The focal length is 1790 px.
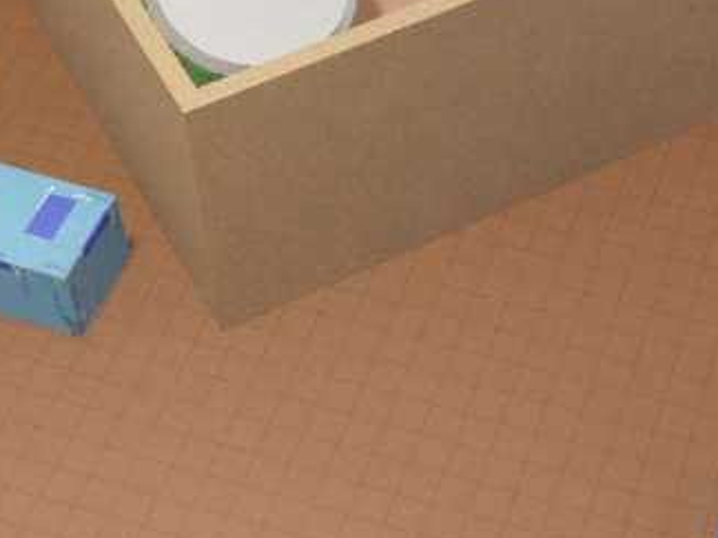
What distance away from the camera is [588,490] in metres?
0.625

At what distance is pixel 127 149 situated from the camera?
0.705 metres

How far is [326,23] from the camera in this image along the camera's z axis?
27.75 inches

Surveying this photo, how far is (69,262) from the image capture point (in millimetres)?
650

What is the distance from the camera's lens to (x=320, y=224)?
65.6 centimetres

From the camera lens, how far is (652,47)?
2.217ft

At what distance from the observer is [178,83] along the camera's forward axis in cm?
58.9
